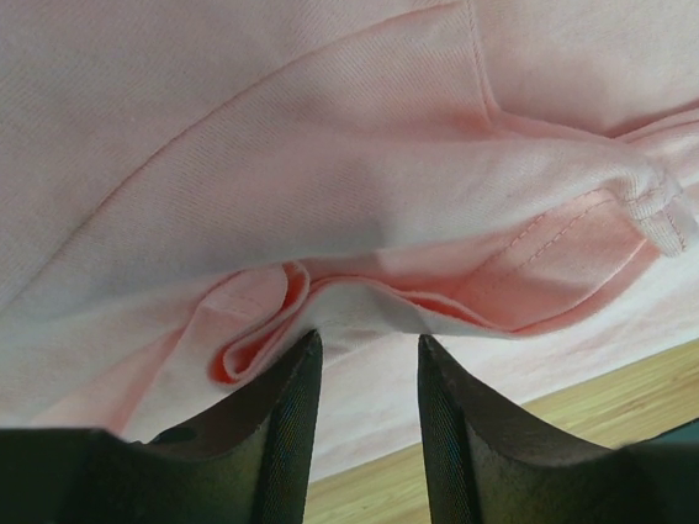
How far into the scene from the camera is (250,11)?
80mm

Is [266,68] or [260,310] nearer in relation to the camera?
[266,68]

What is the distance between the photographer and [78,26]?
0.074m

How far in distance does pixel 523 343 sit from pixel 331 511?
15.3cm

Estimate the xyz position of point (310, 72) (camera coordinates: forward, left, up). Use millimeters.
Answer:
(87, 7, 34)

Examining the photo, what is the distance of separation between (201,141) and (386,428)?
0.148 m

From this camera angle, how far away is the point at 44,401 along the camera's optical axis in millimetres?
124

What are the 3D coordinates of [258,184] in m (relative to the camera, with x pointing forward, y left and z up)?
(0.088, 0.016, 0.014)

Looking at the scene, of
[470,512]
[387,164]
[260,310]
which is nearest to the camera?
[470,512]

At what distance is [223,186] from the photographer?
0.087 metres

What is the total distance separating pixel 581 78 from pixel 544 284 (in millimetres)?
50

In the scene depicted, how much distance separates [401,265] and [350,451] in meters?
0.111

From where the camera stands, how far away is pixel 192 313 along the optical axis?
0.119 m

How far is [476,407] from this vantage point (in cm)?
8.8

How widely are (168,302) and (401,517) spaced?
0.240 m

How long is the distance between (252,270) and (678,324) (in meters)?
0.174

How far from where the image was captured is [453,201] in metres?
0.096

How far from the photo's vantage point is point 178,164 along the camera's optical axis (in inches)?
3.30

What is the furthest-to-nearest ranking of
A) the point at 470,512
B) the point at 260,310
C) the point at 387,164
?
the point at 260,310, the point at 387,164, the point at 470,512

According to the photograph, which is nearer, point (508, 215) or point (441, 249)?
point (508, 215)

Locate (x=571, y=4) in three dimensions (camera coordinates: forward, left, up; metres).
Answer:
(0.099, -0.046, 0.054)

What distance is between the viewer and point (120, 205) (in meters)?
0.084
